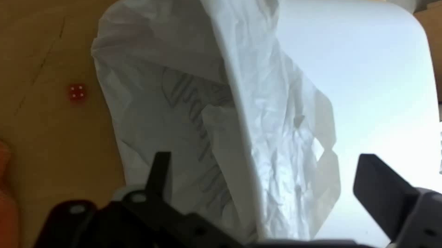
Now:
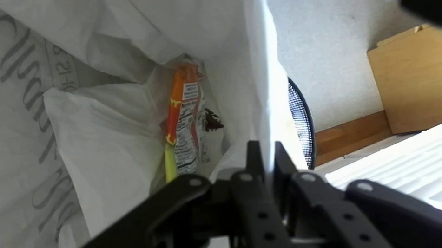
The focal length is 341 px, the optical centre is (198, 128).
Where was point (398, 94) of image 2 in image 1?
[440, 61]
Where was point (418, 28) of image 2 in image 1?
out of view
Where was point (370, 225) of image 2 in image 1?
on the gripper
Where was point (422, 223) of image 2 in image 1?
on the gripper
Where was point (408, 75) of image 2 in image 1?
out of view
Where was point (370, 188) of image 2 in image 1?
on the gripper
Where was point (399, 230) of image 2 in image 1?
on the gripper
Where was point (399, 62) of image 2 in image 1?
out of view
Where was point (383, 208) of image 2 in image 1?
on the gripper
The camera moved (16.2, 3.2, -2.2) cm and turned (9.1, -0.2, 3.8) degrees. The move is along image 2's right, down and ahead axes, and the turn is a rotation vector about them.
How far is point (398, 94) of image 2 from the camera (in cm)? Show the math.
In image 1: (440, 61)
Lens distortion: small
With the camera's turn undone = (440, 61) rotated by (-9.1, 0.2, -3.8) degrees = (433, 100)
Shift in x = 433 - 398 = 35 px
Pixels from centre = 433 - 198 = 235 px
Depth = (focal length * move right - pixels from centre * move ahead) / shift = (341 * 16.2 - 235 * (-2.2)) / 35 = (5524.2 - (-517)) / 35 = 6041.2 / 35 = 172.6 cm
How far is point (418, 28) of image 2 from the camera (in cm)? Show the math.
In image 1: out of view, so can't triangulate
Depth by eye ~ 156.5 cm
